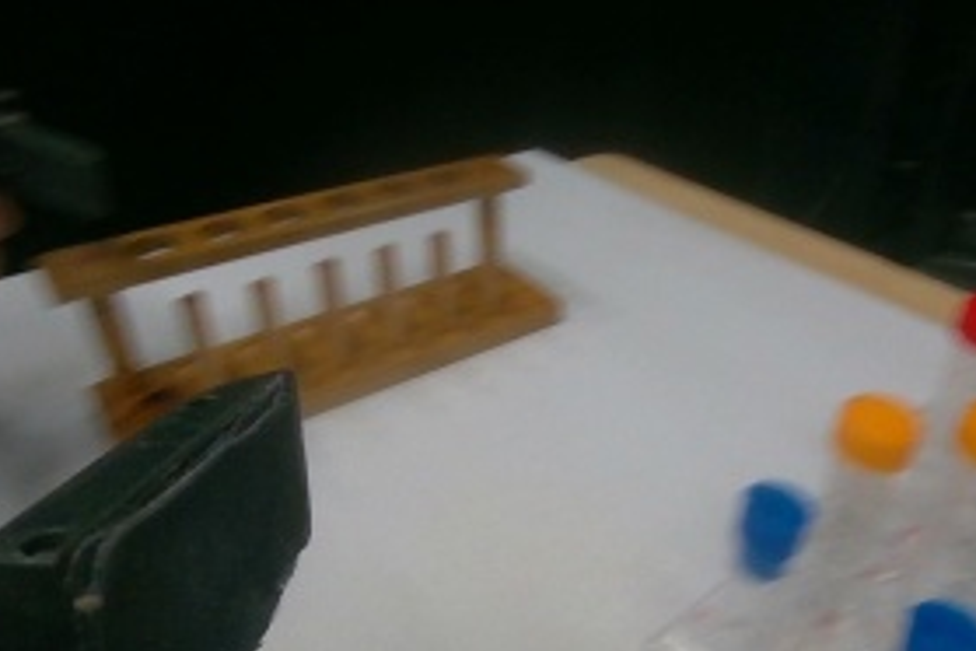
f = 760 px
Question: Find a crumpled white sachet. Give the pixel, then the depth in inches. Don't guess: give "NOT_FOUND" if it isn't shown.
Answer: NOT_FOUND

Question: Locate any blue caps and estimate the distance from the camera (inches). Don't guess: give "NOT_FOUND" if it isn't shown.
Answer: (771, 523), 7 in

